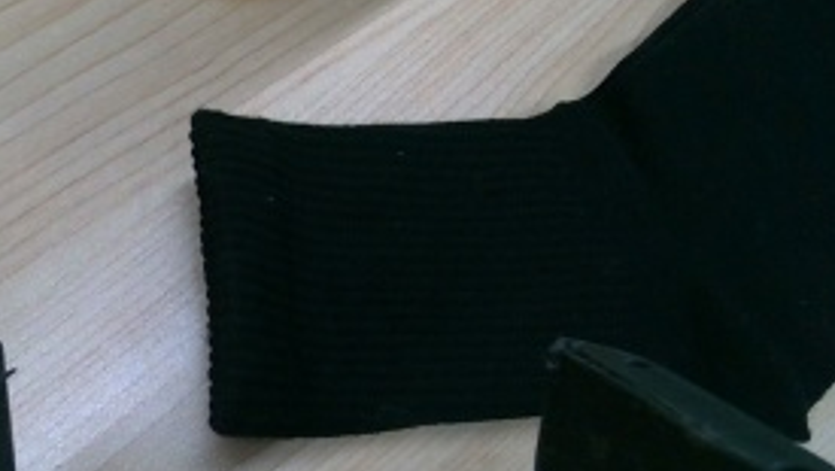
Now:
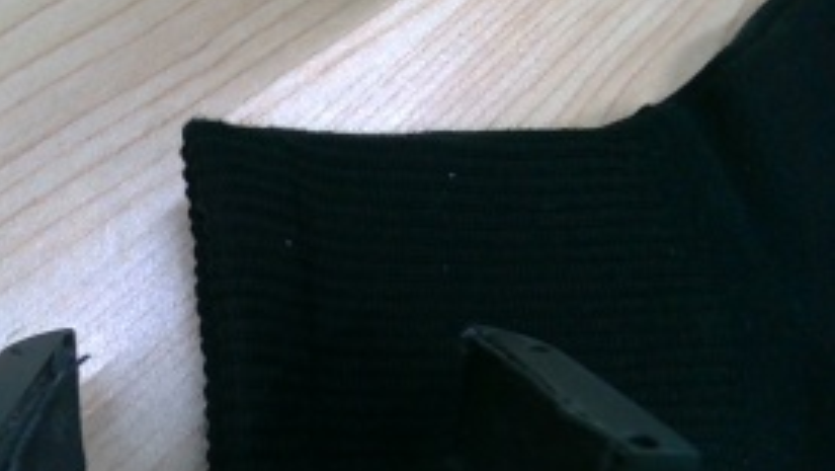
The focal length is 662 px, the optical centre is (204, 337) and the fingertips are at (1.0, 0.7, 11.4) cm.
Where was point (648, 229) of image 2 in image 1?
[563, 195]
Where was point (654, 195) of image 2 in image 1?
[568, 170]
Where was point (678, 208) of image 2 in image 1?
[588, 179]
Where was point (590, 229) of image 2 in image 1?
[516, 195]
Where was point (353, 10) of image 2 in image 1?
[327, 34]
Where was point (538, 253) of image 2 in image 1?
[474, 214]
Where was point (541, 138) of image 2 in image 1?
[476, 127]
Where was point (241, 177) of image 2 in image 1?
[237, 157]
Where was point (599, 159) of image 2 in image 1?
[523, 143]
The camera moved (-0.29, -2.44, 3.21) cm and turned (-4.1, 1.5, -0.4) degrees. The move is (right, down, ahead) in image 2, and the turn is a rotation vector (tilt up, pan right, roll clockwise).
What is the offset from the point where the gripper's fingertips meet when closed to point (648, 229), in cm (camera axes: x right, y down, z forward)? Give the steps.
Same point in image 1: (563, 195)
Lens distortion: small
With the camera's turn undone = (563, 195) rotated by (4.1, -1.5, 0.4) degrees = (548, 149)
Shift in x = 548 - 648 = -100 px
Pixels from centre = 548 - 204 = 344 px
Depth = (focal length × move right - pixels from centre × move ahead) / shift = (662 × (-0.29) - 344 × 3.21) / (-100) = (-191.98 - 1104.24) / (-100) = -1296.22 / (-100) = 13.0 cm
Right of the camera = (x - centre x) × depth / focal length = (648 - 204) × 13.0 / 662 = 8.7 cm
Down from the camera = (y - centre y) × depth / focal length = (229 - 337) × 13.0 / 662 = -2.1 cm
Offset = (right, down, depth) - fingertips = (8.7, -2.1, 13.0) - (1.0, 0.7, 11.4) = (7.7, -2.8, 1.6) cm
If I closed now, would that point be between the fingertips? no
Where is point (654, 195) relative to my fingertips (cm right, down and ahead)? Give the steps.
Same point in image 1: (568, 170)
Lens distortion: small
With the camera's turn undone = (568, 170) rotated by (4.1, -1.5, 0.4) degrees = (554, 124)
Shift in x = 554 - 654 = -100 px
Pixels from centre = 554 - 204 = 350 px
Depth = (focal length × move right - pixels from centre × move ahead) / shift = (662 × (-0.29) - 350 × 3.21) / (-100) = (-191.98 - 1123.5) / (-100) = -1315.48 / (-100) = 13.2 cm
Right of the camera = (x - centre x) × depth / focal length = (654 - 204) × 13.2 / 662 = 9.0 cm
Down from the camera = (y - centre y) × depth / focal length = (195 - 337) × 13.2 / 662 = -2.8 cm
Offset = (right, down, depth) - fingertips = (9.0, -2.8, 13.2) - (1.0, 0.7, 11.4) = (8.0, -3.5, 1.8) cm
If I closed now, would that point be between the fingertips? no
